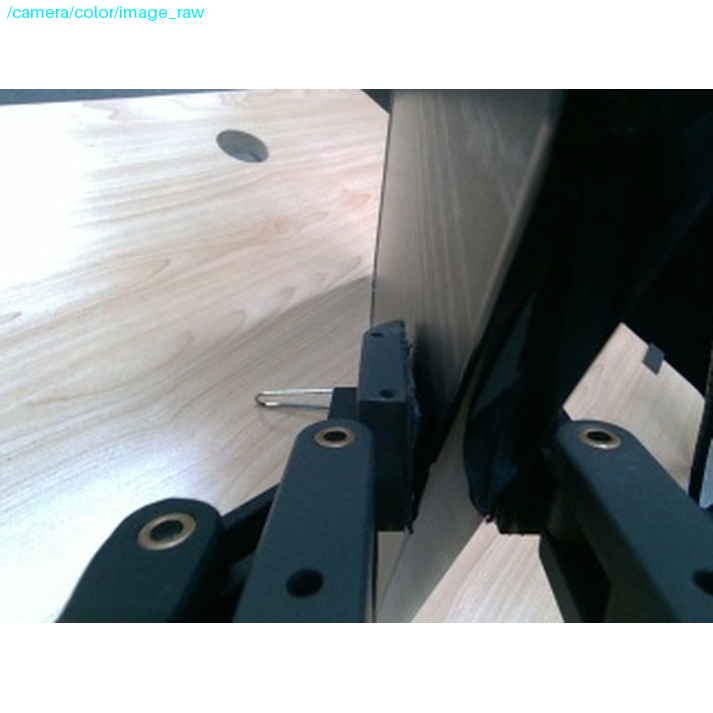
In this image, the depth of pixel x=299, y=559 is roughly 54 mm.
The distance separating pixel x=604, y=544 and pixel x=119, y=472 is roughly 259 mm.
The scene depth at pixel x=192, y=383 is 306 mm.
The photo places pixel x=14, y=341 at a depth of 282 mm.
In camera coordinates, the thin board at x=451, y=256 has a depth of 78 mm.
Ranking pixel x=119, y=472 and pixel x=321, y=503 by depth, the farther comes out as pixel x=119, y=472.
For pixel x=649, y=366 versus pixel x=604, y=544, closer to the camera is pixel x=604, y=544.
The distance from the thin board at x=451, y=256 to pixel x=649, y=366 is 533 mm.
